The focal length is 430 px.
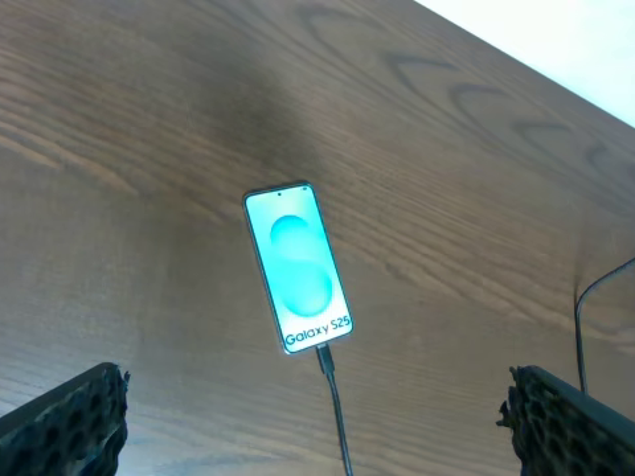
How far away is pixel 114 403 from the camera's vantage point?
95 mm

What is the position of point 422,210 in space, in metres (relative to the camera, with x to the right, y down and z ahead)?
(0.114, -0.029, 0.468)

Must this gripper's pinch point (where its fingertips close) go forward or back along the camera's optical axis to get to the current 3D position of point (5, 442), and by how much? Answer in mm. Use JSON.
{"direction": "back", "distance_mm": 32}

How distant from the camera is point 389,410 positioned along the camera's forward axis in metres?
0.403

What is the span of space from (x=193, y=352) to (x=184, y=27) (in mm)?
298

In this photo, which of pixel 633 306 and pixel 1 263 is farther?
pixel 633 306

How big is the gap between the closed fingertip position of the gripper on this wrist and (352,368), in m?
0.316

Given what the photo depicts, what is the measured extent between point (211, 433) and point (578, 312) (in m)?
0.455

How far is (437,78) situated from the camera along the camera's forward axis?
519mm

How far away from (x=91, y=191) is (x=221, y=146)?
11.6cm

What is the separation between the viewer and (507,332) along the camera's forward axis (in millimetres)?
478

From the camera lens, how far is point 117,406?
0.096 meters

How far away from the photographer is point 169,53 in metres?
0.392

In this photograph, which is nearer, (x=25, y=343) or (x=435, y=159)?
(x=25, y=343)

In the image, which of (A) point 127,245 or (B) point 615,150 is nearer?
(A) point 127,245

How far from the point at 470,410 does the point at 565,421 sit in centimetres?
40.9

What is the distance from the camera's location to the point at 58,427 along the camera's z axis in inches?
2.93

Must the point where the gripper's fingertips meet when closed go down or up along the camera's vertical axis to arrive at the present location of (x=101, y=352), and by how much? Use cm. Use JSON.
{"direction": "down", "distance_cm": 5.2}

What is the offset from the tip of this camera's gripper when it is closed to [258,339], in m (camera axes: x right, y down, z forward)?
(-0.050, 0.053, 0.274)

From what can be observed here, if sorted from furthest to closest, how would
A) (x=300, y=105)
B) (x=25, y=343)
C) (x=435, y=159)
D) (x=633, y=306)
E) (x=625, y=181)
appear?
1. (x=625, y=181)
2. (x=633, y=306)
3. (x=435, y=159)
4. (x=300, y=105)
5. (x=25, y=343)

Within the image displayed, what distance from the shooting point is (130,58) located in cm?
37.7

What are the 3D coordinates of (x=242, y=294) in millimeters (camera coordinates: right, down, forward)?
(-65, 49, 372)

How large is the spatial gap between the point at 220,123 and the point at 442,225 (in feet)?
0.844

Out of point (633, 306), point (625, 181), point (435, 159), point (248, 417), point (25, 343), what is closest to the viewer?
point (25, 343)

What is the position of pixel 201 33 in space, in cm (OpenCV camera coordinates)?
(-11.1, -19.5, 40.9)

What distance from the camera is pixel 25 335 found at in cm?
30.5

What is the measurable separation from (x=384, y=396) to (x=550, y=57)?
1.634 feet
